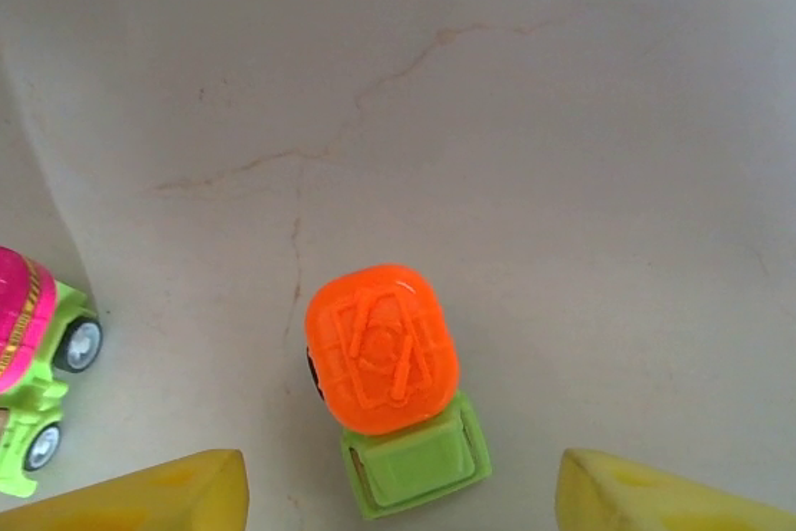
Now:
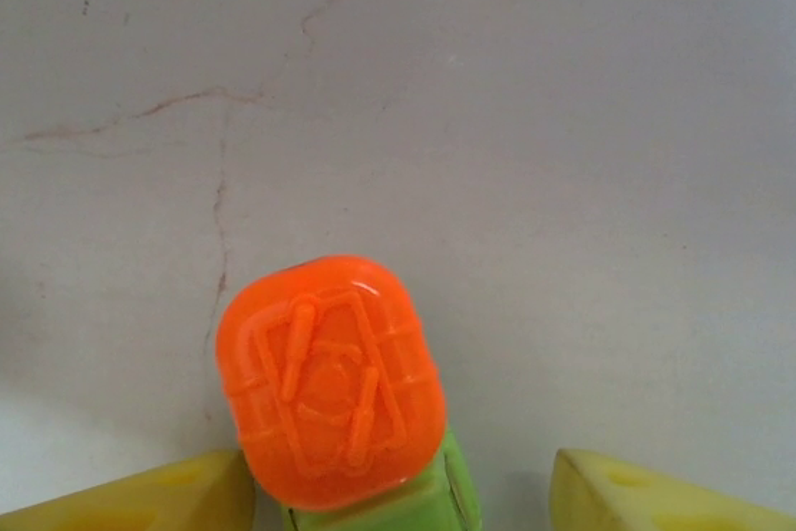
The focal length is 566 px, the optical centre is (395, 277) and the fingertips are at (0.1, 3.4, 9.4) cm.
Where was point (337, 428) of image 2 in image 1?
[385, 375]
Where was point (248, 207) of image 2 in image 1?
[317, 236]
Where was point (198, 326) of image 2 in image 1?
[279, 323]
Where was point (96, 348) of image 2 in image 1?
[206, 339]
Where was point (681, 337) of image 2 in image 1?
[652, 337]
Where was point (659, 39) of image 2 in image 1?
[628, 106]
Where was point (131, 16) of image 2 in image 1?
[233, 99]
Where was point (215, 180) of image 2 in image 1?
[293, 216]
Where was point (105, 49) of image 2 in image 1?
[214, 123]
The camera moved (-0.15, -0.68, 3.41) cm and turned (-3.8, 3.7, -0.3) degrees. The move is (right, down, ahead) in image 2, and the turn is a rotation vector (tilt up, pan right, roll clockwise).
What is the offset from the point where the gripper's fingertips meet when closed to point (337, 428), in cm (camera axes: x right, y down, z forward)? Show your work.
Match in image 1: (385, 375)
Lens distortion: small
Without the rotation = (385, 375) rotated by (3.8, -3.7, 0.3) degrees = (348, 337)
Shift in y = 337 - 428 = -91 px
Pixels from centre = 337 - 277 = 60 px
Depth = (focal length · move down - pixels from centre · move ahead) / shift = (566 · (-0.68) - 60 · 3.41) / (-91) = (-384.88 - 204.6) / (-91) = -589.48 / (-91) = 6.5 cm
Right of the camera = (x - centre x) · depth / focal length = (337 - 395) · 6.5 / 566 = -0.7 cm
Down from the camera = (y - centre y) · depth / focal length = (428 - 277) · 6.5 / 566 = 1.7 cm
Offset = (right, down, depth) - fingertips = (-0.7, 1.7, 6.5) - (0.1, 3.4, 9.4) = (-0.8, -1.7, -2.9) cm
Would the fingertips close on that exact spot? no
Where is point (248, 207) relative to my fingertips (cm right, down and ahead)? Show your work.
Match in image 1: (317, 236)
Lens distortion: small
Without the rotation = (317, 236) rotated by (3.8, -3.7, 0.3) degrees = (279, 197)
Shift in x = 279 - 248 = 31 px
Pixels from centre = 279 - 395 = -116 px
Depth = (focal length · move right - pixels from centre · move ahead) / shift = (566 · (-0.15) - (-116) · 3.41) / 31 = (-84.9 - (-395.56)) / 31 = 310.66 / 31 = 10.0 cm
Right of the camera = (x - centre x) · depth / focal length = (248 - 395) · 10.0 / 566 = -2.6 cm
Down from the camera = (y - centre y) · depth / focal length = (207 - 277) · 10.0 / 566 = -1.2 cm
Offset = (right, down, depth) - fingertips = (-2.6, -1.2, 10.0) - (0.1, 3.4, 9.4) = (-2.7, -4.6, 0.6) cm
Would the fingertips close on that exact spot? no
